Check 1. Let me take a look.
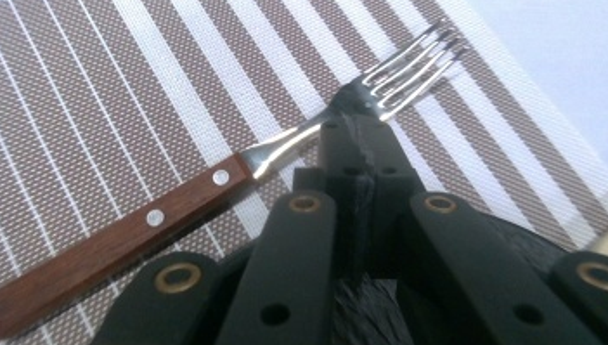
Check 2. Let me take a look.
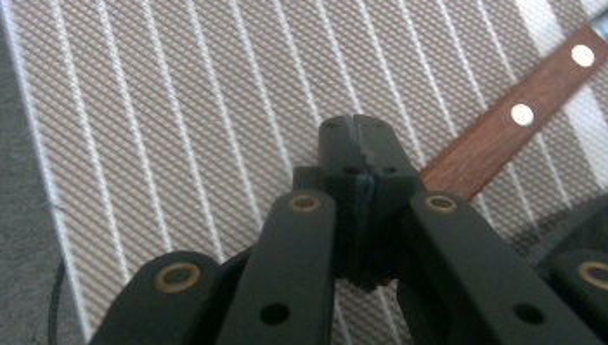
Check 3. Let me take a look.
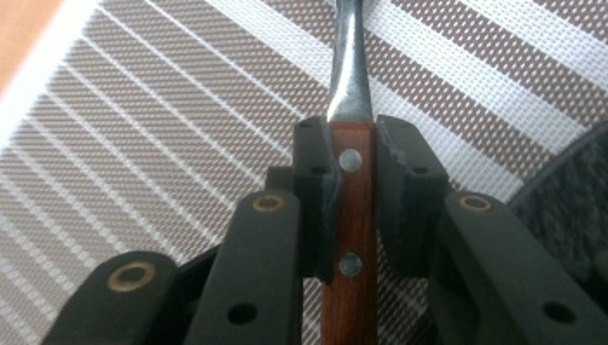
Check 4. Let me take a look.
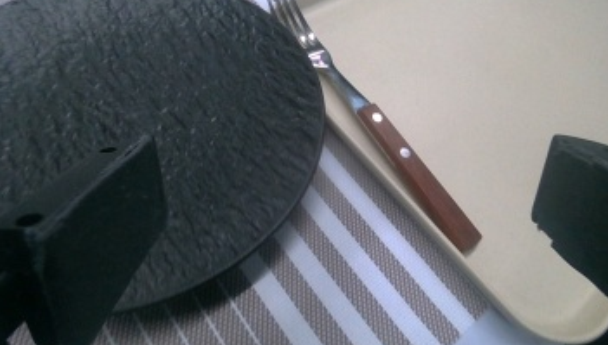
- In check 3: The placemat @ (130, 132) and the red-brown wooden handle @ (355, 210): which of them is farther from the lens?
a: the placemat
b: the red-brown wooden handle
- a
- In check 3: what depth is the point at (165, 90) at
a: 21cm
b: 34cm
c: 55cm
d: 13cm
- d
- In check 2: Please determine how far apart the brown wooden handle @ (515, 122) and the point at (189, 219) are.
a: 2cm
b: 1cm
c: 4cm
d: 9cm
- d
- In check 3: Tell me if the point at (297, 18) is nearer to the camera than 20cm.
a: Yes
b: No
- a
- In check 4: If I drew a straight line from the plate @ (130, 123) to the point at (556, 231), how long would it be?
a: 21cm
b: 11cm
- a
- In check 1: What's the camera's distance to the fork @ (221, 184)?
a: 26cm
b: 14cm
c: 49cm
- b
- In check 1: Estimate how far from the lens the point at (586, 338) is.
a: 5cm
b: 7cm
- a
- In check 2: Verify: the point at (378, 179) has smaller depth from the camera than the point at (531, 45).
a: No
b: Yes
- b
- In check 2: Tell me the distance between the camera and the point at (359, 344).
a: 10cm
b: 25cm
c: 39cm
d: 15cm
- a
